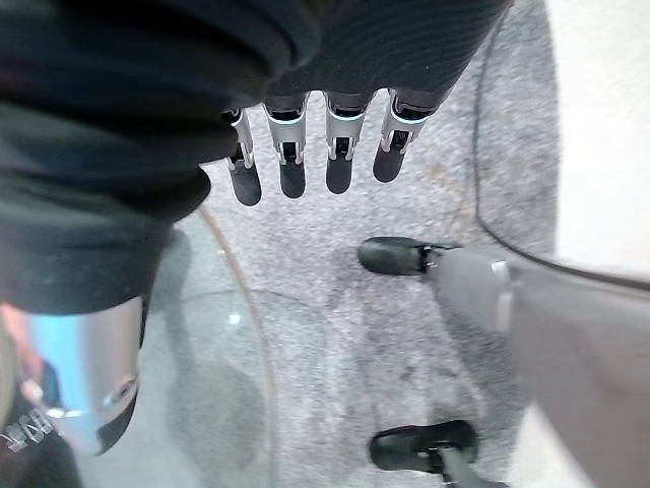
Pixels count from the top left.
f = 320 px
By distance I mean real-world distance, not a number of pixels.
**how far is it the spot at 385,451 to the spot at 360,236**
406 mm

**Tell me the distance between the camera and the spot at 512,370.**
614 mm

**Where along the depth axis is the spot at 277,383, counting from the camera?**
643 mm

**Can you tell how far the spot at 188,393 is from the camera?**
250 mm

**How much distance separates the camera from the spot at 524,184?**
584 mm

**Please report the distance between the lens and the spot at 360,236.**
615 mm

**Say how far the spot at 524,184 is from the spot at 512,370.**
350 mm

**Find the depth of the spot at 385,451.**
601 mm

